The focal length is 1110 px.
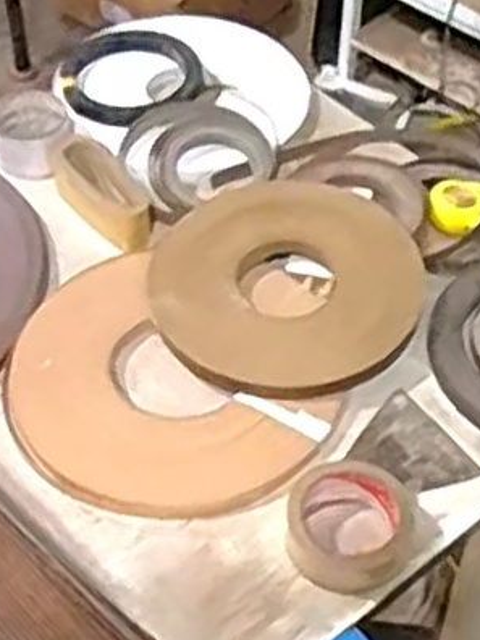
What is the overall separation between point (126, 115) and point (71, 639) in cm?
68.1

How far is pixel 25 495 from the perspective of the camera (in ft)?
3.03

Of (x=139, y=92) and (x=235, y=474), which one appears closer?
(x=235, y=474)

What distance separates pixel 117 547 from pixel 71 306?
251 millimetres

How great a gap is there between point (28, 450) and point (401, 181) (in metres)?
0.48

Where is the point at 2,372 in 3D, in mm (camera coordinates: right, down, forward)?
(-211, 47, 998)

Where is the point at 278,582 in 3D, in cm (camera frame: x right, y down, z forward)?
(3.1, 20.8, 87.2)

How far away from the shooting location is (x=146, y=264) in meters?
1.08

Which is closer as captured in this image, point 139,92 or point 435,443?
point 435,443

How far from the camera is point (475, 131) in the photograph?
2.56m

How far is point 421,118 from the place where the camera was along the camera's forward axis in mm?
2662

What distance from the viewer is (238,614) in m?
0.85

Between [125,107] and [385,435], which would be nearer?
[385,435]

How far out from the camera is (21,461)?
0.95 m

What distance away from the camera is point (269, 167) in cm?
119.5

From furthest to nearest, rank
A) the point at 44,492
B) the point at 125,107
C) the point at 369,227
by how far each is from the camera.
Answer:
the point at 125,107
the point at 369,227
the point at 44,492

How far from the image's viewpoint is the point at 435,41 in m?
2.56

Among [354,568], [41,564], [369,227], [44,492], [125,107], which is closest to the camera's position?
[41,564]

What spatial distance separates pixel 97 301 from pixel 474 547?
1.768 ft

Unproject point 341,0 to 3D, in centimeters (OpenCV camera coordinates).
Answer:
(24.1, -74.9, 265.4)

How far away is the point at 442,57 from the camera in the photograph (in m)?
2.55

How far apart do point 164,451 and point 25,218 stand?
1.032 ft

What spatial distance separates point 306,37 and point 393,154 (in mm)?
1745
